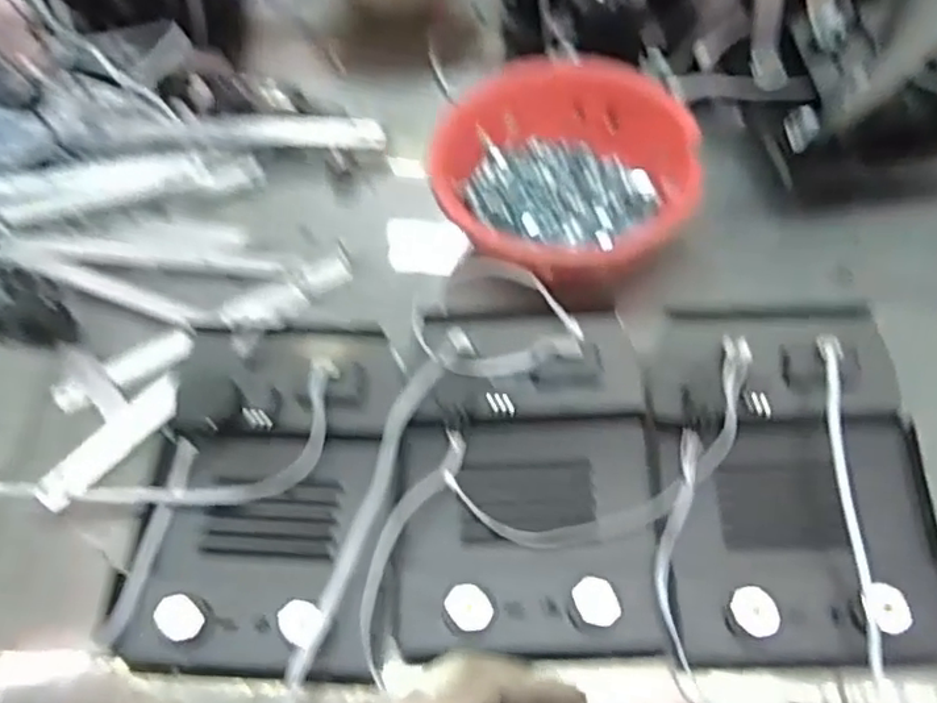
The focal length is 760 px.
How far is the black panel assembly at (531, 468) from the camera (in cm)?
44.5
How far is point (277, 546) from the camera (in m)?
0.433
